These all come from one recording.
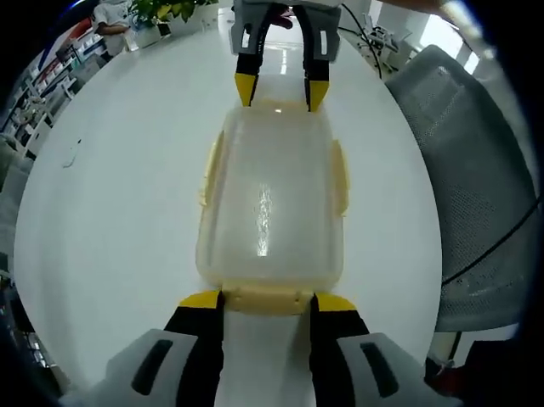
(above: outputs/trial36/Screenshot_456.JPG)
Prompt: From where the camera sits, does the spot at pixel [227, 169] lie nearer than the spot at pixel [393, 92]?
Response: yes

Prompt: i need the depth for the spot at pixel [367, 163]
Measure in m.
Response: 0.164

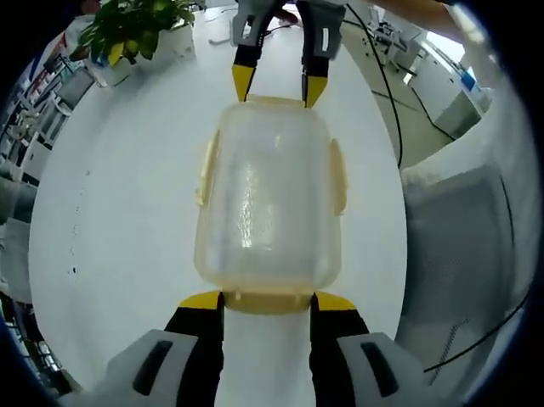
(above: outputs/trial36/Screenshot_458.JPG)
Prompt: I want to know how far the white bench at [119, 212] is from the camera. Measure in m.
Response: 0.215

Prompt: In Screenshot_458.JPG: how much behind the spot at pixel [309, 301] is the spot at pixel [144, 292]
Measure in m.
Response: 0.080

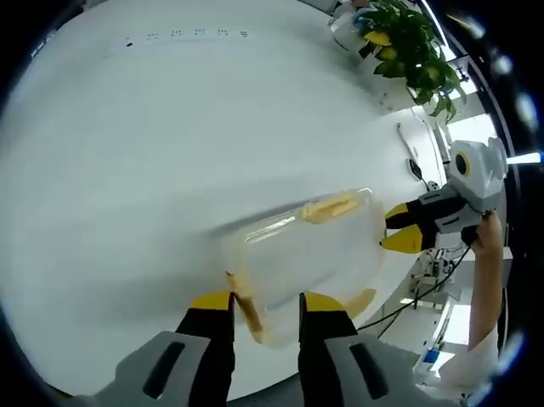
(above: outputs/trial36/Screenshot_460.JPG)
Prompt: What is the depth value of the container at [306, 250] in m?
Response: 0.210

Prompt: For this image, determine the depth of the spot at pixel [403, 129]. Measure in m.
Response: 0.424

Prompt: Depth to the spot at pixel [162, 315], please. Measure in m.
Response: 0.137

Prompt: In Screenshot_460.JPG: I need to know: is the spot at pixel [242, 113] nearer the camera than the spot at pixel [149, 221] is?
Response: no

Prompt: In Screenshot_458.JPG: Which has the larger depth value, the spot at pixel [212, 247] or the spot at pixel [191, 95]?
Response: spot at pixel [191, 95]

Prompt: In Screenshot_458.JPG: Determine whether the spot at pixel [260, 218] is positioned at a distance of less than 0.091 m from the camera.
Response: no

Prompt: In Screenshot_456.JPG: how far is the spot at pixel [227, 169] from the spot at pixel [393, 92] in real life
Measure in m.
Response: 0.359

